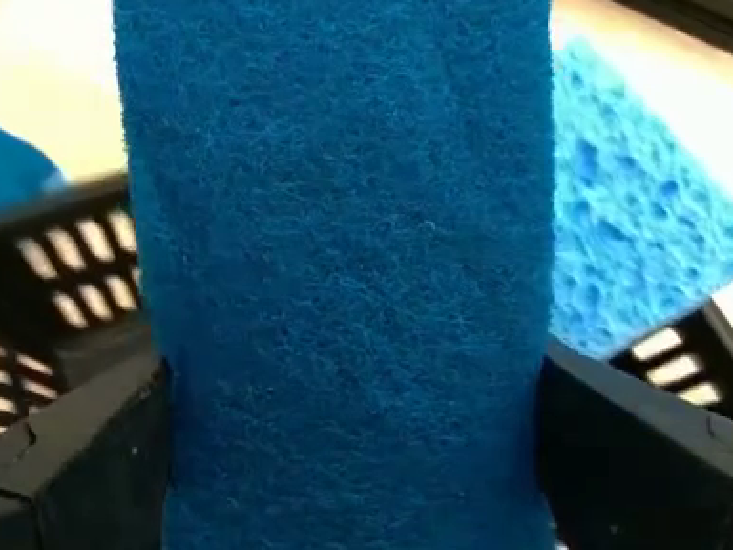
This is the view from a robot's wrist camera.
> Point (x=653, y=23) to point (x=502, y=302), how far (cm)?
22.0 cm
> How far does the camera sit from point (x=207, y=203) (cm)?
8.1 cm
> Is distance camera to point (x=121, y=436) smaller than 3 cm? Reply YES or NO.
NO
